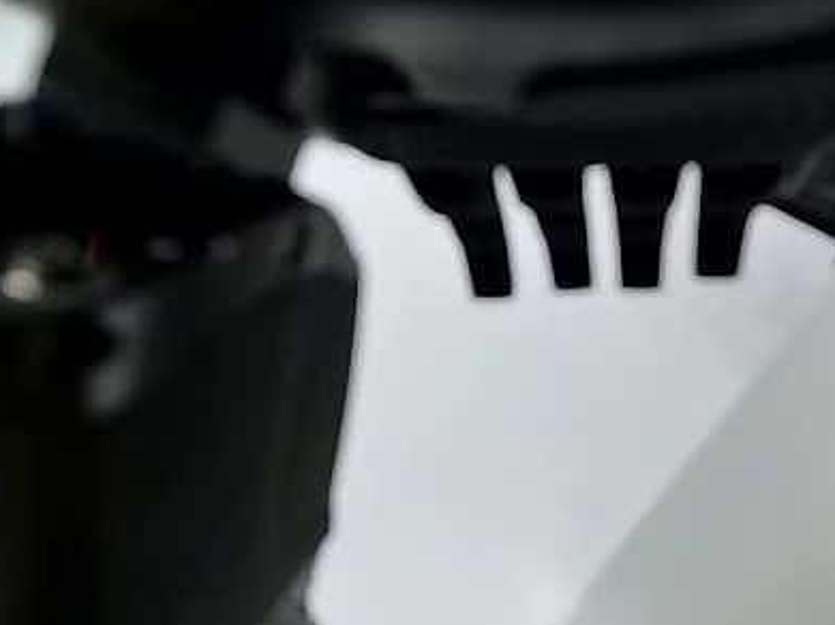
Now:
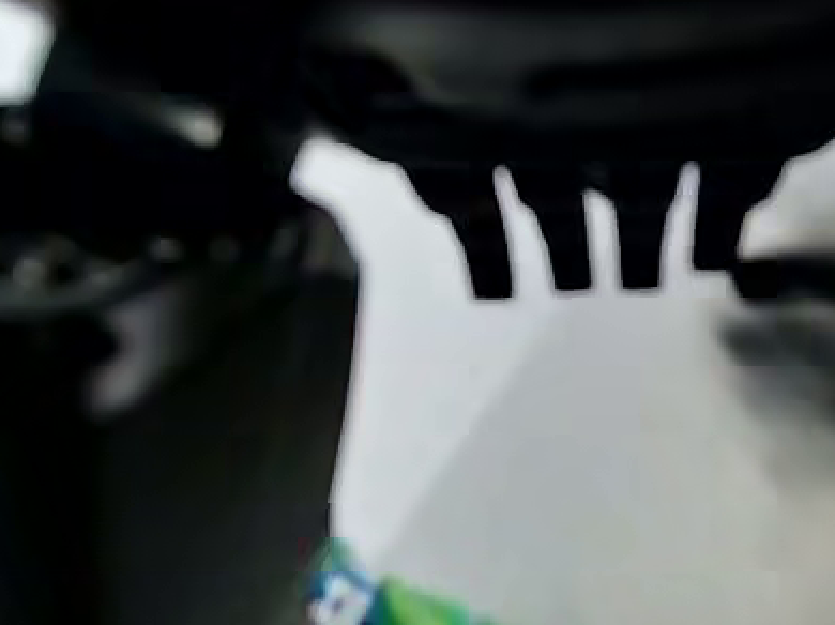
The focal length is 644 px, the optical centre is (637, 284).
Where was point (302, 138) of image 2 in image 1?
on the gripper
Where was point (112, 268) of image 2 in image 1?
on the gripper
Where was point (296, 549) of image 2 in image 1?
on the gripper
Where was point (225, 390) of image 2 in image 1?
on the gripper
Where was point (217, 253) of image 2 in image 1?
on the gripper
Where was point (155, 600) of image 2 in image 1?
on the gripper
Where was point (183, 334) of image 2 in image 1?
on the gripper
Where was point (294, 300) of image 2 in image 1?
on the gripper
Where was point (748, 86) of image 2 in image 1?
on the gripper
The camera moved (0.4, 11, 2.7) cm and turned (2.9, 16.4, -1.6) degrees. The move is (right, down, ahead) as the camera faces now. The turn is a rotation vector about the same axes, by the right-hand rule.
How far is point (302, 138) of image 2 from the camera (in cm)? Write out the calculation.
Match in image 1: it moves with the camera, so can't triangulate
Estimated depth: about 7.2 cm
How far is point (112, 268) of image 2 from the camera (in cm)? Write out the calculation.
Match in image 1: it moves with the camera, so can't triangulate
Estimated depth: about 6.1 cm
